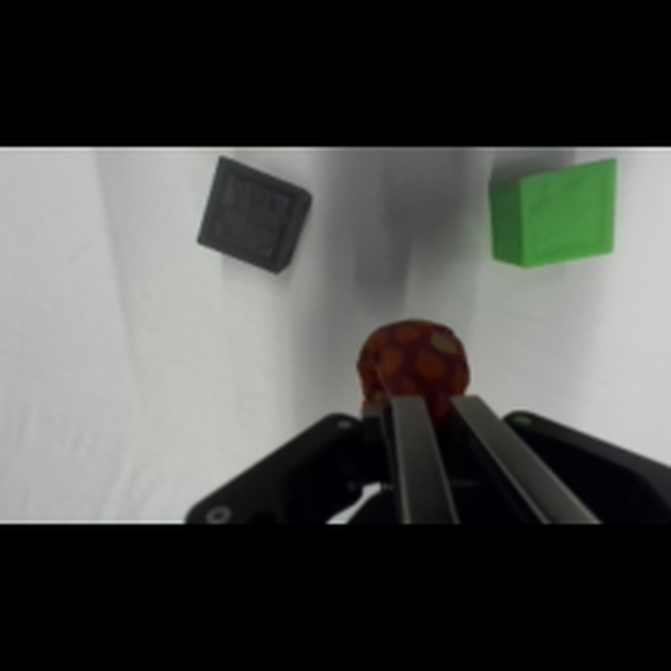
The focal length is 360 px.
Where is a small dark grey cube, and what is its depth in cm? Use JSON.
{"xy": [256, 214], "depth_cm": 22.7}
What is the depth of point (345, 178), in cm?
26.6
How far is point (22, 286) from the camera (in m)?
0.29
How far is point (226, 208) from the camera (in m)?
0.23
